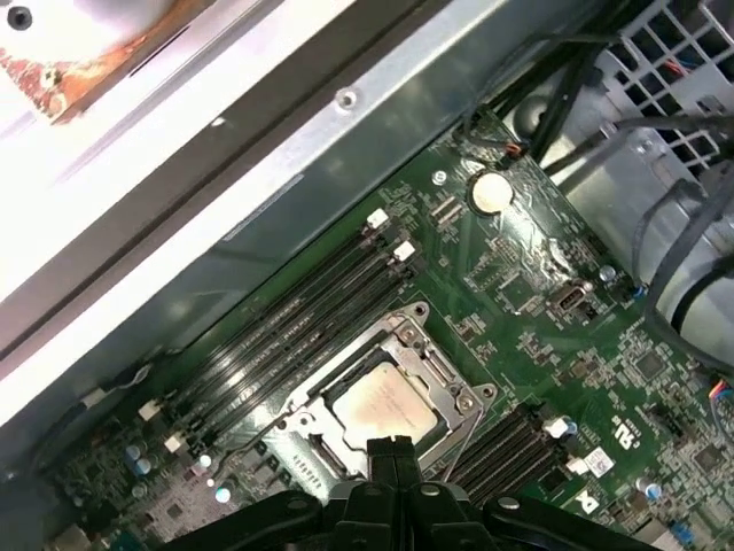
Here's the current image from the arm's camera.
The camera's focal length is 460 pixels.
Is the dull silver bracket at (397, 395) more distant from the camera than 0.13 m?
yes
What's the distance to the surface at (280, 282) from the camera position? [meters] A rough figure will do. Leave out the unit.
0.24
How far do you reckon the dull silver bracket at (397, 395) is from the surface at (280, 282)? [meters] A rough figure will do. Leave out the unit.
0.08
I'd like the distance from the camera to the surface at (148, 94). [meters] A rough figure will do. Leave out the unit.
0.26
Given the surface at (92, 309) and the surface at (202, 367), return the one farther from the camera.
surface at (202, 367)
Guess how far the surface at (322, 350) is from the lens. [meters] A rough figure will do. Leave out the unit.
0.24
Please tell me the depth of the surface at (24, 377) as seen from the camera. [meters] A rough figure will do. Leave out the unit.
0.09
